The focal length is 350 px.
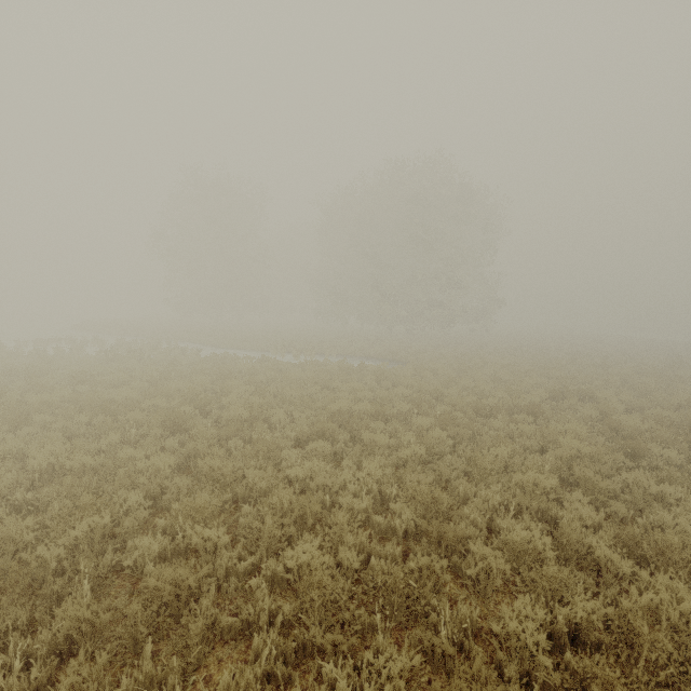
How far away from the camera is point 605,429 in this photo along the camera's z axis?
8.92 meters

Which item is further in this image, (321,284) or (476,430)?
(321,284)

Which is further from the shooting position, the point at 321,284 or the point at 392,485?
the point at 321,284

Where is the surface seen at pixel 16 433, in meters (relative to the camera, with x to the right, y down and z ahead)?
(-7.24, 1.94, 7.61)

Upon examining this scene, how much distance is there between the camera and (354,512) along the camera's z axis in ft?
17.2

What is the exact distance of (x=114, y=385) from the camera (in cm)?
1281

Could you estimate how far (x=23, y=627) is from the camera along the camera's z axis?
3170 mm

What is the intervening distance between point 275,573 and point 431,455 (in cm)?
445

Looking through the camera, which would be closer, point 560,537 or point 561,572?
point 561,572

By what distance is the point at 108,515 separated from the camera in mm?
4441

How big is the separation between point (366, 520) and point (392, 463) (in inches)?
62.8

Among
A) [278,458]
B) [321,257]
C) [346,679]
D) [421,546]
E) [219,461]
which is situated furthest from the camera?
[321,257]

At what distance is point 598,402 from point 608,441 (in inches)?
188

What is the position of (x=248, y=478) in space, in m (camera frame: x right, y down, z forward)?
(-1.69, 2.33, 6.03)

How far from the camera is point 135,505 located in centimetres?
514

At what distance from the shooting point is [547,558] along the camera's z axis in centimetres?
420

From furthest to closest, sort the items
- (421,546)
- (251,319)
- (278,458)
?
(251,319), (278,458), (421,546)

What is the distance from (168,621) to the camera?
11.3 feet

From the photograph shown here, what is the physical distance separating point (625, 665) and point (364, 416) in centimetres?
680

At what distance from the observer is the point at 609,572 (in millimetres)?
4258
